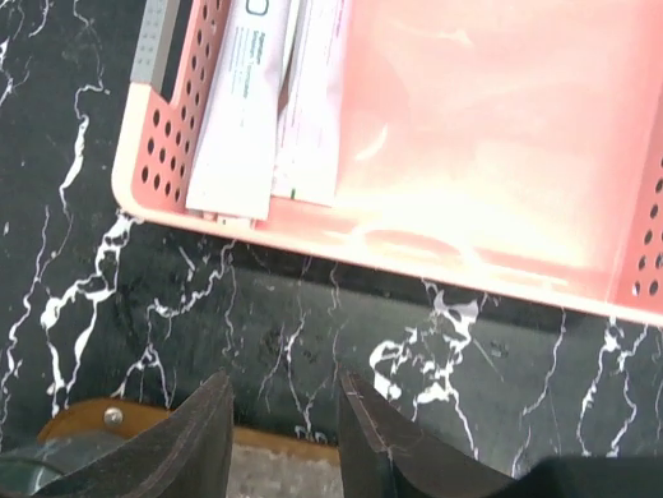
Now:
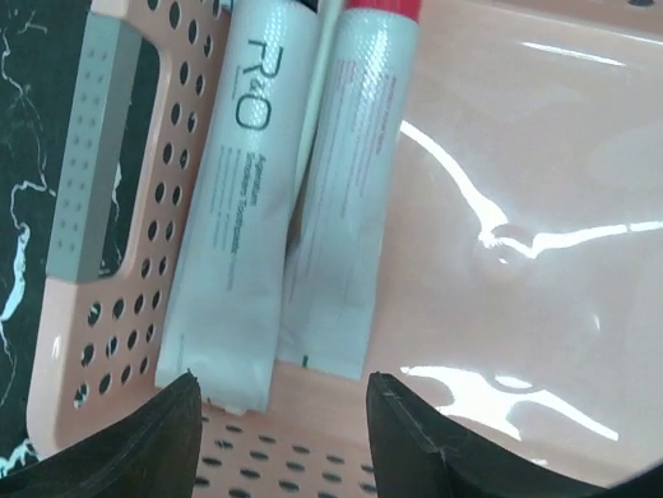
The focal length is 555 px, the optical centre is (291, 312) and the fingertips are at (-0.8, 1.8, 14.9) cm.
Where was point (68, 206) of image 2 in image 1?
[146, 37]
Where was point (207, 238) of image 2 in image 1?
[227, 89]
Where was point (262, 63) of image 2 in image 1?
out of view
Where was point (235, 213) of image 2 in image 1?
[245, 71]
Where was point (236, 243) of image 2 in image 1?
[246, 91]
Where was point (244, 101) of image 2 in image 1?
out of view
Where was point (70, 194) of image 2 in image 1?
[148, 30]
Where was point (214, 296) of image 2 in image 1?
[232, 130]
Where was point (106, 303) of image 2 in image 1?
[162, 116]
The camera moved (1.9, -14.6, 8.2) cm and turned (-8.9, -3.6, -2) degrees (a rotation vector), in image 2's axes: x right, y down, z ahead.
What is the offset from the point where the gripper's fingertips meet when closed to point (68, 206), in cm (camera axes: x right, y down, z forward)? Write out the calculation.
Match in image 1: (146, 37)
Lens distortion: small
Without the rotation = (146, 37) rotated by (8.9, 3.6, 2) degrees = (183, -80)
Disparity in y = -80 - 206 = -286 px
Pixels from centre = -80 - 312 = -392 px
Depth = (focal length * move down - pixels from centre * move ahead) / disparity = (555 * (-14.6) - (-392) * 8.2) / (-286) = (-8103 - (-3214.4)) / (-286) = -4888.6 / (-286) = 17.1 cm
Right of the camera = (x - centre x) * depth / focal length = (68 - 291) * 17.1 / 555 = -6.9 cm
Down from the camera = (y - centre y) * depth / focal length = (206 - 312) * 17.1 / 555 = -3.3 cm
From the fingertips = (right, down, depth) - fingertips = (-6.9, -3.3, 17.1) - (-0.8, 1.8, 14.9) = (-6.1, -5.1, 2.2) cm
Between the fingers? no
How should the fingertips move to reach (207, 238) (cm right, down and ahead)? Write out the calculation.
Match in image 1: (227, 89)
Lens distortion: small
Without the rotation = (227, 89) rotated by (8.9, 3.6, 2) degrees = (268, -19)
Disparity in y = -19 - 238 = -257 px
Pixels from centre = -19 - 312 = -331 px
Depth = (focal length * move down - pixels from centre * move ahead) / disparity = (555 * (-14.6) - (-331) * 8.2) / (-257) = (-8103 - (-2714.2)) / (-257) = -5388.8 / (-257) = 21.0 cm
Right of the camera = (x - centre x) * depth / focal length = (207 - 291) * 21.0 / 555 = -3.2 cm
Down from the camera = (y - centre y) * depth / focal length = (238 - 312) * 21.0 / 555 = -2.8 cm
From the fingertips = (right, down, depth) - fingertips = (-3.2, -2.8, 21.0) - (-0.8, 1.8, 14.9) = (-2.4, -4.6, 6.1) cm
Between the fingers? no
